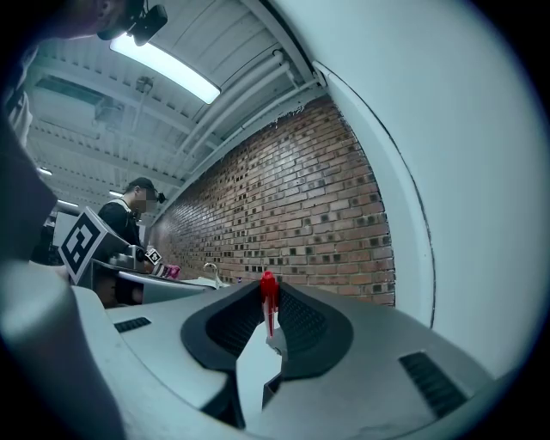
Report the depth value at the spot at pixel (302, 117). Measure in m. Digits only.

1.001

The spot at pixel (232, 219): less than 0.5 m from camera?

No.

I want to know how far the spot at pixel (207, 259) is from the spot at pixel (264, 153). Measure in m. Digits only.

1.298

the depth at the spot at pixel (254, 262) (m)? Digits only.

0.971

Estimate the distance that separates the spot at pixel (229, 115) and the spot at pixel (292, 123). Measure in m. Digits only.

1.039

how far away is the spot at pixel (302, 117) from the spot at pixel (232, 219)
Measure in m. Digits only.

1.170

